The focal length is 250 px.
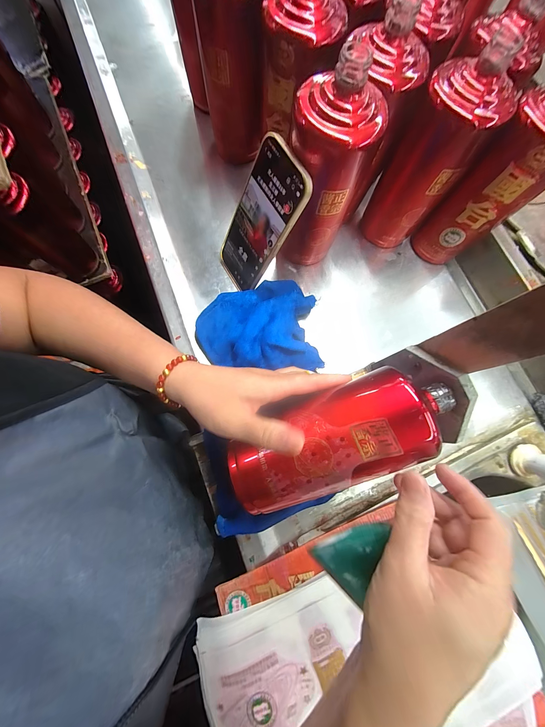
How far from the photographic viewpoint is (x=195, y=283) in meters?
0.35

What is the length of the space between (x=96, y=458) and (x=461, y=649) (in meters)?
0.24

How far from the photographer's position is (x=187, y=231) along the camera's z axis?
36.5cm

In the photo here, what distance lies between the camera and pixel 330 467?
0.19 metres

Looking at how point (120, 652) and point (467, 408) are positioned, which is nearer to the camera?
point (120, 652)

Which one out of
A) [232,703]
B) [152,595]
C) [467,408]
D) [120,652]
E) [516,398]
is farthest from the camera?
[516,398]

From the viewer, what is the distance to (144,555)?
0.604 ft

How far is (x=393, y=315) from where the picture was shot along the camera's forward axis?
35.4cm

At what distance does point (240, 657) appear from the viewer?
0.801 ft

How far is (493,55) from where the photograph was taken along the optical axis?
0.655 ft

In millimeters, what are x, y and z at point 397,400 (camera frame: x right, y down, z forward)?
(104, 31, 207)

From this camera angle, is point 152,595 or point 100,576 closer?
point 100,576

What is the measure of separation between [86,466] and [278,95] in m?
0.40

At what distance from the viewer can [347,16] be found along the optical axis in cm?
24.6

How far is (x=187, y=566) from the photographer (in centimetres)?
21.6

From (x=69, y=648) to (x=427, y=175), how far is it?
478 millimetres

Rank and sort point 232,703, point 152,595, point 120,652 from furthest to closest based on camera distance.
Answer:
point 232,703 > point 152,595 > point 120,652

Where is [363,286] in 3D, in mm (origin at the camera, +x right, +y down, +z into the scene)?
(133, -112, 361)

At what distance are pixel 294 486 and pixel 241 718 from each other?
0.25 meters

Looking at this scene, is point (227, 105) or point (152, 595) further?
point (227, 105)

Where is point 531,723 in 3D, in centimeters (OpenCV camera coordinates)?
(25.5, 35.4, 24.4)

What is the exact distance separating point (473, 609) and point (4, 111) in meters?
0.86

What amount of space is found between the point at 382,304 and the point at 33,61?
0.99 metres
